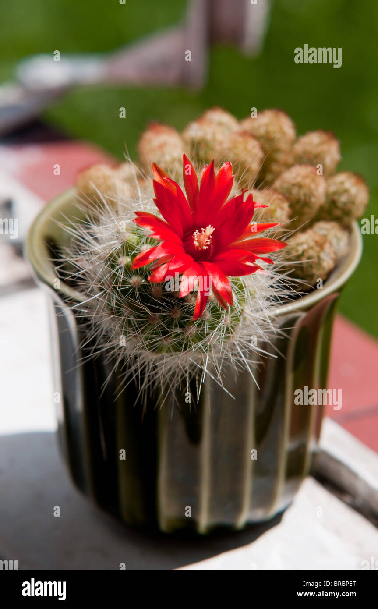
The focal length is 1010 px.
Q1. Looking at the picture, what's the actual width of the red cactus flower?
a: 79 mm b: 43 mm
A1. b

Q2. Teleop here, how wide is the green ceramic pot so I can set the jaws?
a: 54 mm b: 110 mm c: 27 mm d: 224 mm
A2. b

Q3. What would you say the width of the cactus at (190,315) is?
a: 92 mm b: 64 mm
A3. a

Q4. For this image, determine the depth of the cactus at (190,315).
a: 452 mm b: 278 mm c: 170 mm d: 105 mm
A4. b

